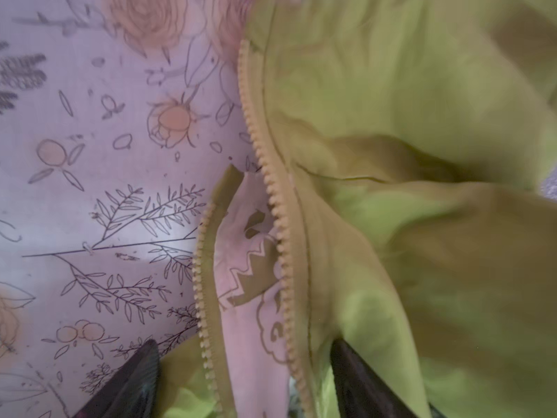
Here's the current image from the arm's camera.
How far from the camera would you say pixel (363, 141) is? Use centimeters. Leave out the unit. 12.7
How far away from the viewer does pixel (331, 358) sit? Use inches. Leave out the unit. 3.5
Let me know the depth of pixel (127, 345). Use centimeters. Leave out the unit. 10.7
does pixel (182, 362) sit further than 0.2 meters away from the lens No.
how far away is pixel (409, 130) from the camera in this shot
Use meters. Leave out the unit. 0.128
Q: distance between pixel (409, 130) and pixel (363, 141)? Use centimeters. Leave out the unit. 2.2
